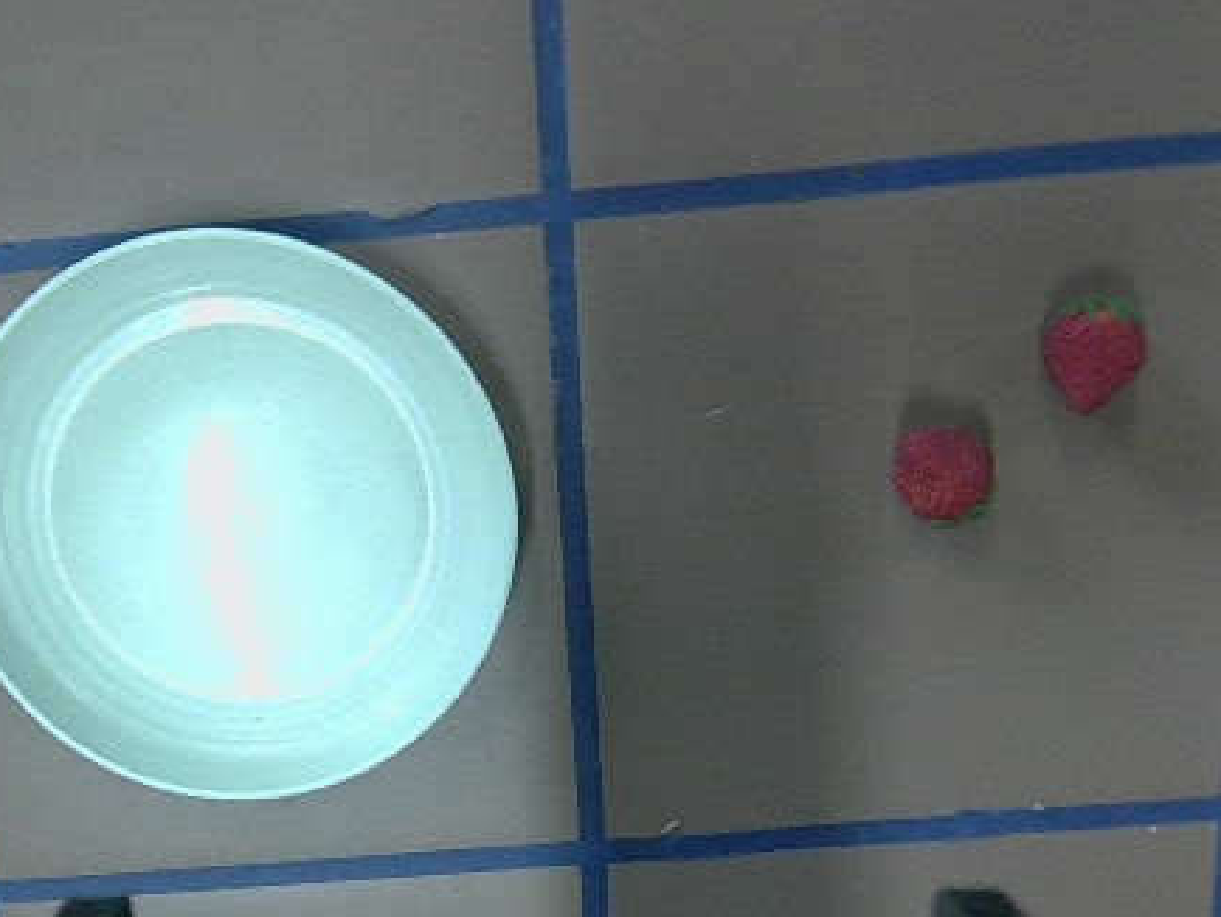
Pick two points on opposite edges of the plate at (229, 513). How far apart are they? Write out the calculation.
Real size ≈ 19.6 cm
Edges: (139, 780), (316, 249)
Apparent size = √((316 − 139)² + (780 − 249)²) = 560 px
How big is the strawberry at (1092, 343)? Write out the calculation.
Real size ≈ 3.2 cm
Edges: (1067, 305), (1121, 387)
Apparent size = √((1121 − 1067)² + (387 − 305)²) = 98 px
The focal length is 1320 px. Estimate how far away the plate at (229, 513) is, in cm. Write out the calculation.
Distance = focal length × real size / apparent size = 1320 × 19.6 / 560 = 46.2 cm
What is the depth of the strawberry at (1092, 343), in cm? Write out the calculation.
Distance = focal length × real size / apparent size = 1320 × 3.2 / 98 = 43.1 cm
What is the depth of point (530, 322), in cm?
45.2
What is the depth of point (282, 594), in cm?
47.0
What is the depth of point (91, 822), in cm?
50.3
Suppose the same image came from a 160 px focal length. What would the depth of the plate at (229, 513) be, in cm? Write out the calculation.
Distance = focal length × real size / apparent size = 160 × 19.6 / 560 = 5.6 cm
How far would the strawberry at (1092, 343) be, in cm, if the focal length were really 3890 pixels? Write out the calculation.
Distance = focal length × real size / apparent size = 3890 × 3.2 / 98 = 127.0 cm
